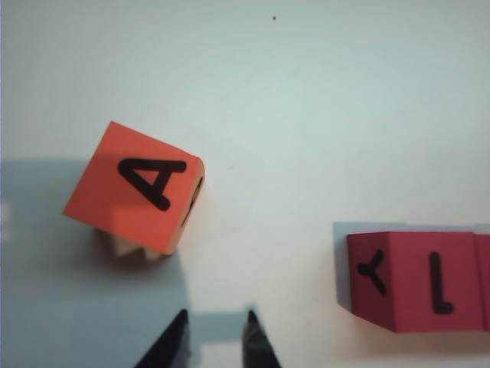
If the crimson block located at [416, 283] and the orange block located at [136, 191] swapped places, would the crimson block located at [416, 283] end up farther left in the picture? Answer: yes
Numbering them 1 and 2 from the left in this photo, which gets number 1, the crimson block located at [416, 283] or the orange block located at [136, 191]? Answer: the orange block
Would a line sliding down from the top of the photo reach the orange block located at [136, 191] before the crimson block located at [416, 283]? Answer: yes
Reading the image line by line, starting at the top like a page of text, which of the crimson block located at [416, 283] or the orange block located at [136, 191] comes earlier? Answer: the orange block
